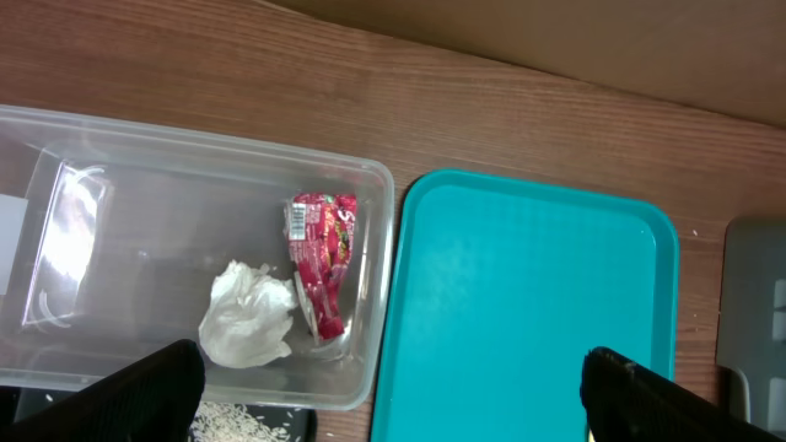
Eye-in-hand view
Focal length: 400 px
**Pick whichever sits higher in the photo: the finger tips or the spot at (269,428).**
In the photo, the finger tips appear higher than the spot at (269,428).

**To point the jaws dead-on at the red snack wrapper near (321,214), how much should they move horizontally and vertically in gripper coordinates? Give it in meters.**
You'd move 0.068 m to the left and 0.085 m down.

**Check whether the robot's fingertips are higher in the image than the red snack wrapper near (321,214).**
No.

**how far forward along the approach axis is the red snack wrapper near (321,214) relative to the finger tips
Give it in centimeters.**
The red snack wrapper near (321,214): 26.6 cm.

